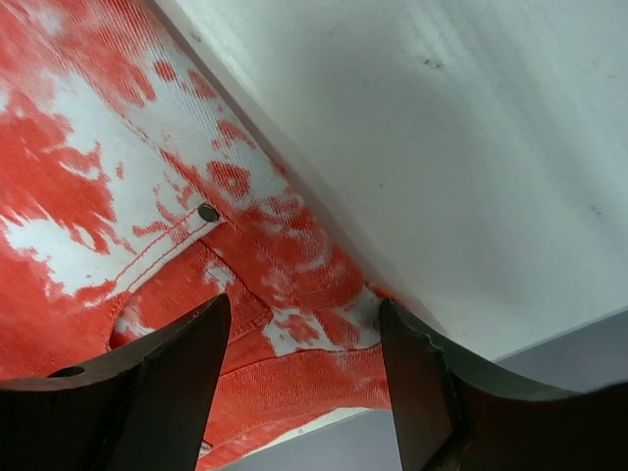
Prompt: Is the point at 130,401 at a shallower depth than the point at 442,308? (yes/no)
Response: Yes

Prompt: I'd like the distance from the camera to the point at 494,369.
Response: Roughly 0.063 m from the viewpoint.

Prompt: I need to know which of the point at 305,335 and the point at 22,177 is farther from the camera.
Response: Looks like the point at 305,335.

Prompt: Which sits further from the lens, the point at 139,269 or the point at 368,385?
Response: The point at 368,385, by depth.

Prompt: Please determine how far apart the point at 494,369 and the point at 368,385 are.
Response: 0.099 m

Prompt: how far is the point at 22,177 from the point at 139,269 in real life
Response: Estimated: 0.044 m.

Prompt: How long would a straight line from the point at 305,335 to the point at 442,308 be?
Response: About 0.059 m, straight-line.

